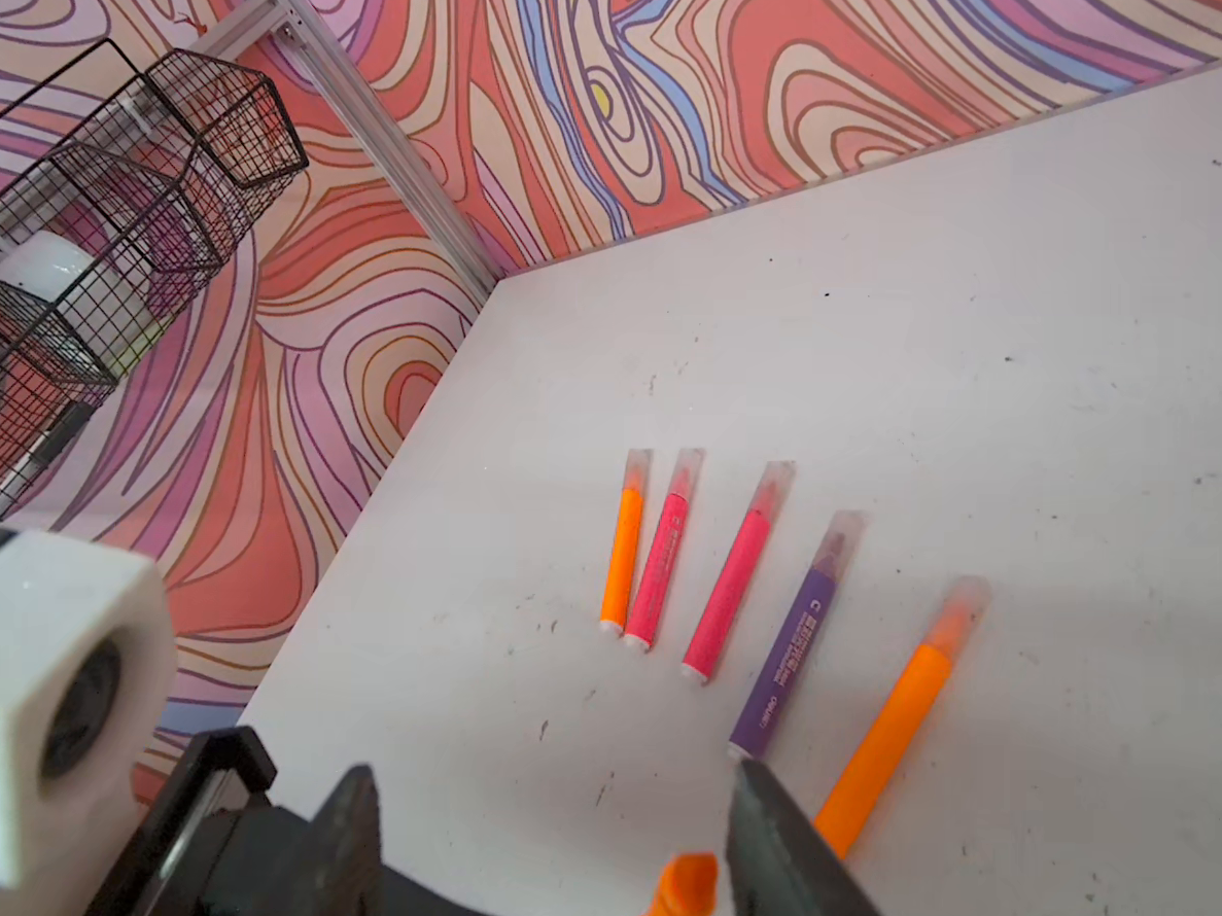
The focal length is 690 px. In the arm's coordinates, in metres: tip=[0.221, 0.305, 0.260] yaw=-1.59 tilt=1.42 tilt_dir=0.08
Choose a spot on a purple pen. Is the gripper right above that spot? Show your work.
Purple pen: at (757, 726)
Where the gripper would land: (653, 883)
Error right in the image ≈ -0.035 m, after correcting for the viewing angle (in raw pixels, the point is right of the landing spot)
Error up in the image ≈ 0.138 m
Image right, in the arm's axes = (cos(yaw), sin(yaw)) = (cos(-1.59), sin(-1.59)) = (-0.019, -1.000)
Image up, in the arm's axes = (-sin(yaw), cos(yaw)) = (1.000, -0.019)
Move = error right × image right + error up × image up = -0.035 × (-0.019, -1.000) + 0.138 × (1.000, -0.019) = (0.139, 0.032) m
Target = tip + move = (0.221, 0.305) + (0.139, 0.032) = (0.360, 0.337) m
Length of the move = √(0.139² + 0.032²) = 0.143 m
Lined up (within 0.02 m)? 0.143 ≥ 0.02, so no
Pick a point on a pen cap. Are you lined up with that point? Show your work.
Pen cap: at (688, 455)
Where the gripper would land: (653, 883)
Error right in the image ≈ -0.038 m, after correcting for the viewing angle (in raw pixels, the point is right of the landing spot)
Error up in the image ≈ 0.328 m
Image right, in the arm's axes = (cos(yaw), sin(yaw)) = (cos(-1.59), sin(-1.59)) = (-0.019, -1.000)
Image up, in the arm's axes = (-sin(yaw), cos(yaw)) = (1.000, -0.019)
Move = error right × image right + error up × image up = -0.038 × (-0.019, -1.000) + 0.328 × (1.000, -0.019) = (0.329, 0.032) m
Target = tip + move = (0.221, 0.305) + (0.329, 0.032) = (0.550, 0.337) m
Length of the move = √(0.329² + 0.032²) = 0.331 m
Lined up (within 0.02 m)? 0.331 ≥ 0.02, so no
